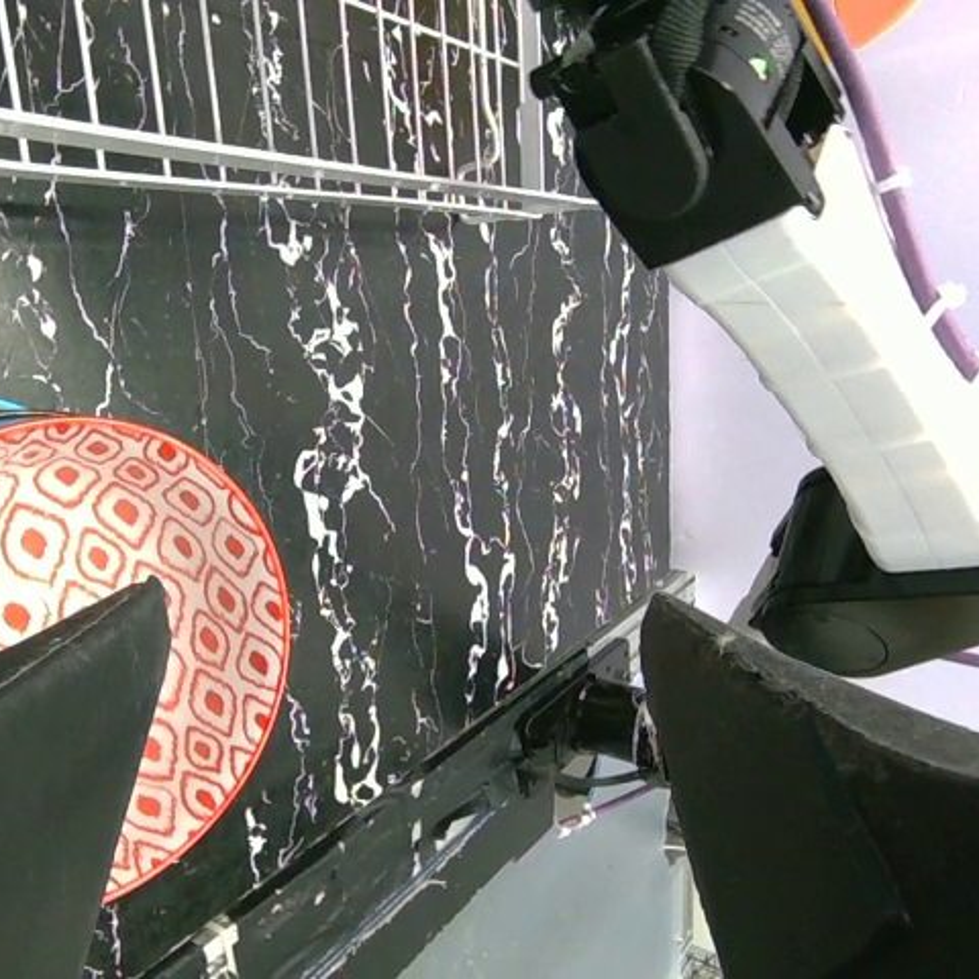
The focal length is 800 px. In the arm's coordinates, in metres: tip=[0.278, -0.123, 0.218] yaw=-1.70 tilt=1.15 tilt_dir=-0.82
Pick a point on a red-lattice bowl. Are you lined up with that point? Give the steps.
Red-lattice bowl: pixel (41, 514)
Where the gripper would land if it went straight down: (42, 538)
Gap right in the picture: about -0.001 m
Gap up in the picture: about 0.006 m
Picture right, in the arm's axes = (cos(yaw), sin(yaw)) = (cos(-1.70), sin(-1.70)) = (-0.129, -0.992)
Picture up, in the arm's axes = (-sin(yaw), cos(yaw)) = (0.992, -0.129)
Move = gap right * picture right + gap up * picture up = -0.001 * (-0.129, -0.992) + 0.006 * (0.992, -0.129) = (0.006, 0.000) m
Goal = tip + move = (0.278, -0.123) + (0.006, 0.000) = (0.284, -0.123) m
Distance to move = sqrt(0.006^2 + 0.000^2) = 0.006 m
Lined up (within 0.02 m)? 0.006 < 0.02, so yes
